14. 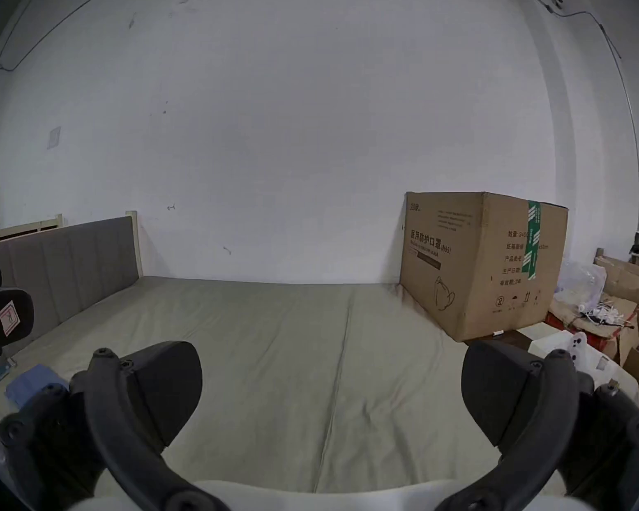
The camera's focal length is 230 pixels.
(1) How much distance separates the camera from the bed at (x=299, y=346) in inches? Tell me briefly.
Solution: 26.5 inches from the camera.
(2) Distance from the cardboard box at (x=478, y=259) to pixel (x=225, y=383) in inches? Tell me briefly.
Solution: I get 30.3 inches.
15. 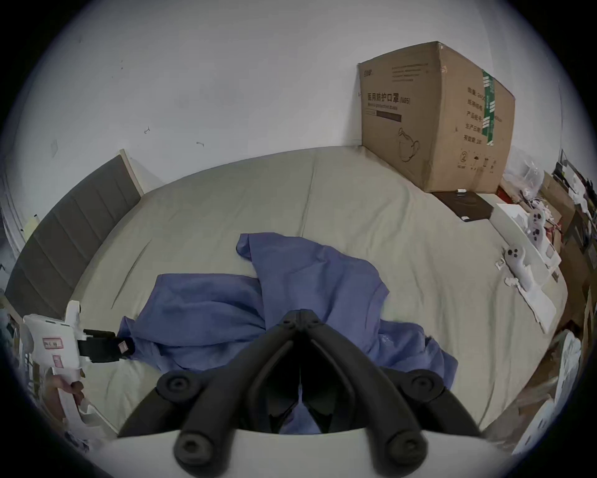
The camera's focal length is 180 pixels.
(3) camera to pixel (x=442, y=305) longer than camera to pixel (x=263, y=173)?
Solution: No.
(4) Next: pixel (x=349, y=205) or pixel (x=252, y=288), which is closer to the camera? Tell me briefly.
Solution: pixel (x=252, y=288)
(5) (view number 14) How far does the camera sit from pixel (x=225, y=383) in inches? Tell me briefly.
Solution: Depth: 19.3 inches.
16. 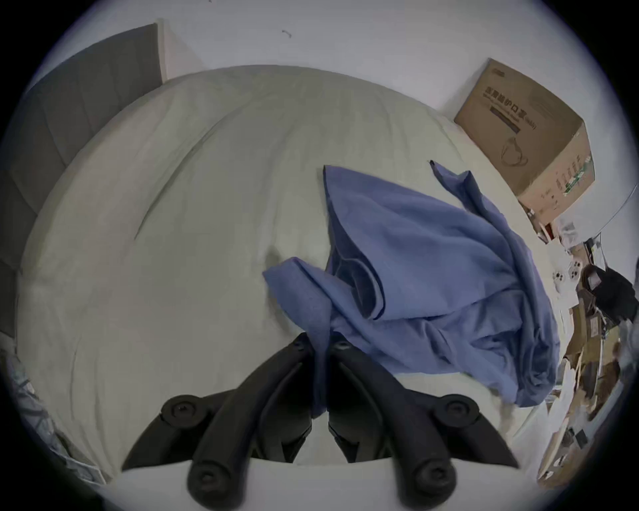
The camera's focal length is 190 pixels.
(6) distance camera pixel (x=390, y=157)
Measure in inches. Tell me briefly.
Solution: 9.7 inches or so.
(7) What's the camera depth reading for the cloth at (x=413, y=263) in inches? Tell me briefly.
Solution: I'd say 6.1 inches.
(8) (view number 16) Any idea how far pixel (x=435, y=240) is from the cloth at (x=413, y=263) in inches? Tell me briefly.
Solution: I get 1.6 inches.
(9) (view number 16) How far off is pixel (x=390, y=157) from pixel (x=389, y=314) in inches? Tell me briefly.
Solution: I get 9.4 inches.
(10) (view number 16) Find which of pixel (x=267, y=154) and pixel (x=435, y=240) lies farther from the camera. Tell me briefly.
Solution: It's pixel (x=267, y=154).
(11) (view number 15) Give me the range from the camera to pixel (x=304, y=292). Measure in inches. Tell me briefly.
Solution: Close to 10.4 inches.
